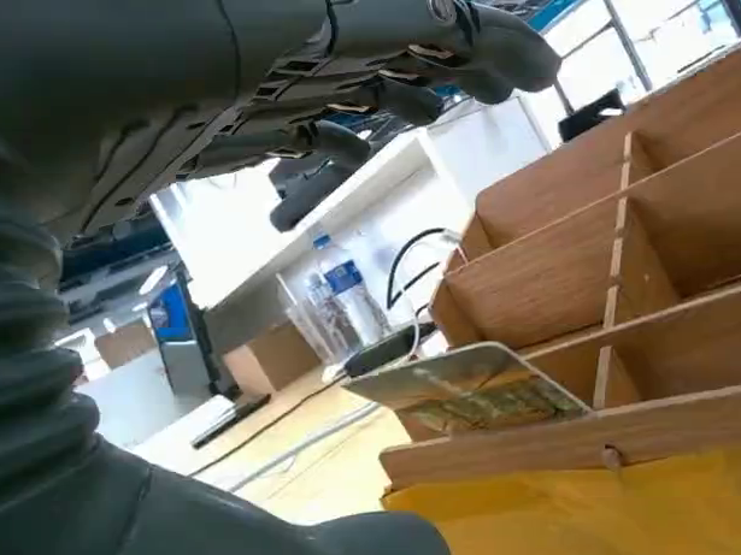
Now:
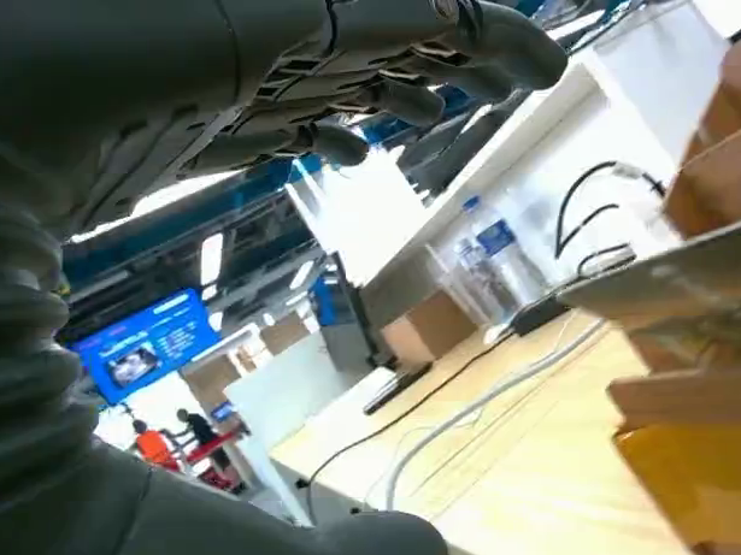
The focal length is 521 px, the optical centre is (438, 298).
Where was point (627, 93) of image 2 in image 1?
[451, 171]
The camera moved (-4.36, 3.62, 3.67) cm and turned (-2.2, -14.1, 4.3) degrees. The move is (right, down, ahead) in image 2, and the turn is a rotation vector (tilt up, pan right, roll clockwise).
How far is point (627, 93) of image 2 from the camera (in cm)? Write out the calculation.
In image 1: (451, 171)
Lens distortion: small
Without the rotation = (451, 171) rotated by (2.2, 14.1, -4.3) degrees = (572, 139)
Parallax in x = 572 - 627 = -55 px
Pixels from centre = 572 - 438 = 134 px
Depth = (focal length * move right - pixels from centre * move ahead) / parallax = (521 * (-4.36) - 134 * 3.67) / (-55) = (-2271.56 - 491.78) / (-55) = -2763.34 / (-55) = 50.2 cm
